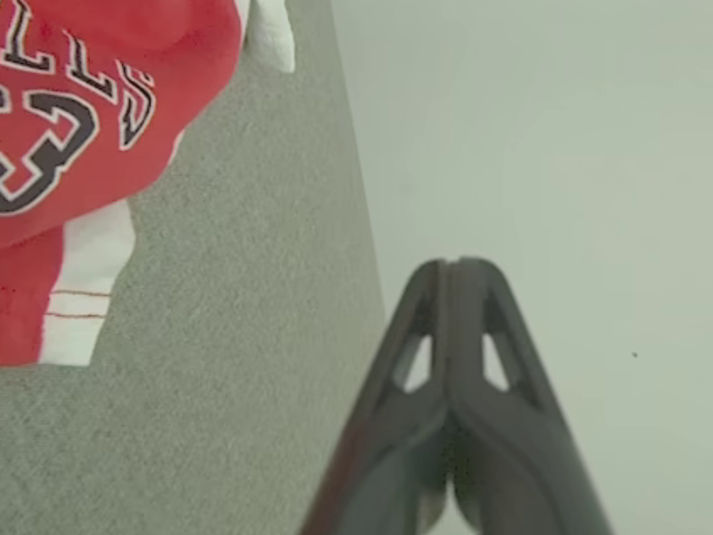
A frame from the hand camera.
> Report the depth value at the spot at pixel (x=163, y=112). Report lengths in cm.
19.8
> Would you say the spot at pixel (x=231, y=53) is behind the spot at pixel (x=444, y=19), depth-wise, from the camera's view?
no
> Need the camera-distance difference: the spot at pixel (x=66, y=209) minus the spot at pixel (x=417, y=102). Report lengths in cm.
-45.8
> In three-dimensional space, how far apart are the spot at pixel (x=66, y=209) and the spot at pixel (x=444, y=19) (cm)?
46.6
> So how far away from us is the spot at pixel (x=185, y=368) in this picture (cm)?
27.0
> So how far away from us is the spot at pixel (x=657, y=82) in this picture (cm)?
58.5
